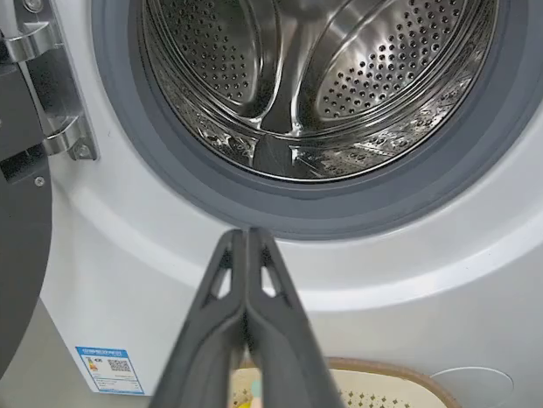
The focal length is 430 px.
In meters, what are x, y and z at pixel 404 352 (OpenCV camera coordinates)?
(0.149, 0.169, 0.480)

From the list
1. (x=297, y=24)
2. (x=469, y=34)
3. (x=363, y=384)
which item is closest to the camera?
(x=469, y=34)

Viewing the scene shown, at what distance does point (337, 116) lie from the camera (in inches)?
18.28

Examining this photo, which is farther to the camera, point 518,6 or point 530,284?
point 530,284

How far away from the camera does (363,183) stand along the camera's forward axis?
44.4cm

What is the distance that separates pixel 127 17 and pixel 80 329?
1.233 ft

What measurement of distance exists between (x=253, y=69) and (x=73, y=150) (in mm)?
199

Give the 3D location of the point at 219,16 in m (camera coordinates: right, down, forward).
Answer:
(-0.052, -0.180, 0.410)

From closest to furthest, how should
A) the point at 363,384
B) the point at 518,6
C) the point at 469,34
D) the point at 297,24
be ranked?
the point at 518,6 → the point at 469,34 → the point at 297,24 → the point at 363,384

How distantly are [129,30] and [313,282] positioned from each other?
0.294m

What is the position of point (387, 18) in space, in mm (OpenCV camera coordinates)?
(106, -170, 398)

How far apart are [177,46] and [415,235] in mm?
289

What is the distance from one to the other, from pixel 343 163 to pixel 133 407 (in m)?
0.466

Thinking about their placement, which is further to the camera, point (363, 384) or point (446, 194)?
point (363, 384)

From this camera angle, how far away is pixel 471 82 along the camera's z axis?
0.366m

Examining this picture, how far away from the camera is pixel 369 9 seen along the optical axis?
401 mm

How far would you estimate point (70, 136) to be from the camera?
1.141ft

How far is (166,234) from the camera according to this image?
1.413 feet

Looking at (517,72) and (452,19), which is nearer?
(517,72)

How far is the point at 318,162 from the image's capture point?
476 mm

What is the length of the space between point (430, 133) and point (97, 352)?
47.1 centimetres

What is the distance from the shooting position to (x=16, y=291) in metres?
0.334

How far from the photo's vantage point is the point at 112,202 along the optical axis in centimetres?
41.0
